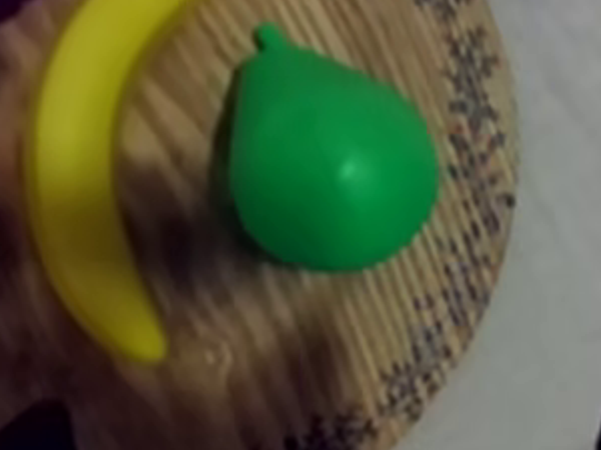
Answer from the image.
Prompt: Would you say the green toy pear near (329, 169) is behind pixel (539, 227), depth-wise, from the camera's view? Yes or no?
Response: No.

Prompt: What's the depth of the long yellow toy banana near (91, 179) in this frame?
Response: Around 9.8 in.

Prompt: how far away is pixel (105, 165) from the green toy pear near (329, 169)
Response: Around 2.9 in.

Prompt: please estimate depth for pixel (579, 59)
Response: Around 12.6 in.

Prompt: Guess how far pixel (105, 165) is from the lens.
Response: Around 9.9 in.

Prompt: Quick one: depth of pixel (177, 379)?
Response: Around 11.3 in.

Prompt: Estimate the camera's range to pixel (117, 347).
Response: Around 10.4 in.

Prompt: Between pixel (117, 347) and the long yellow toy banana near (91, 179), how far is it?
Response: Around 2.4 in.

